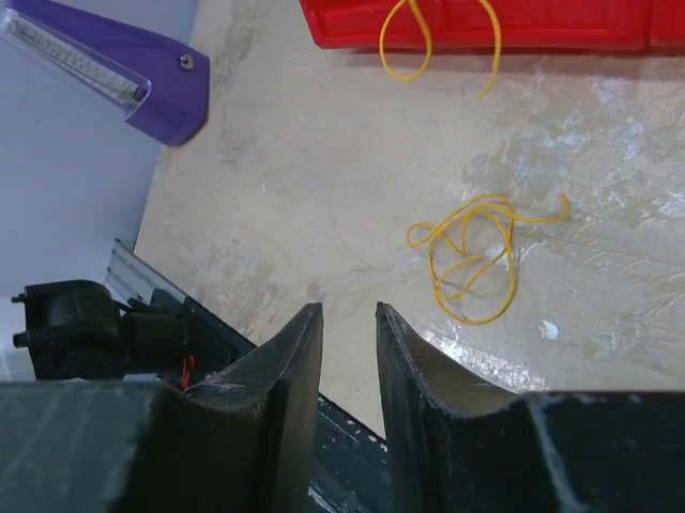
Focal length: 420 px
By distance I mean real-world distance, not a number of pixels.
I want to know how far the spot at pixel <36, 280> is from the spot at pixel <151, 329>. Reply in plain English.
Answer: The spot at pixel <36, 280> and the spot at pixel <151, 329> sit about 12.7in from each other.
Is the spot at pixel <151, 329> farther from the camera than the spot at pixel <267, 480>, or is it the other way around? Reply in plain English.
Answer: Of the spot at pixel <151, 329> and the spot at pixel <267, 480>, the one farther from the camera is the spot at pixel <151, 329>.
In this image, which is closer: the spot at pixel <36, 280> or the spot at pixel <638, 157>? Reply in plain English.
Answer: Measured from the camera, the closer of the spot at pixel <36, 280> and the spot at pixel <638, 157> is the spot at pixel <638, 157>.
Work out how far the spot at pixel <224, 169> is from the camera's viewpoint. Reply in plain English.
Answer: The camera's distance to the spot at pixel <224, 169> comes out to 18.8in.
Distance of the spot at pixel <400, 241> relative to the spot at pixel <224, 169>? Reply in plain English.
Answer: The spot at pixel <224, 169> and the spot at pixel <400, 241> are 10.7in apart.
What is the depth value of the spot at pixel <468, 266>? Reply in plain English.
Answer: As far as I can tell, the spot at pixel <468, 266> is 10.2in from the camera.
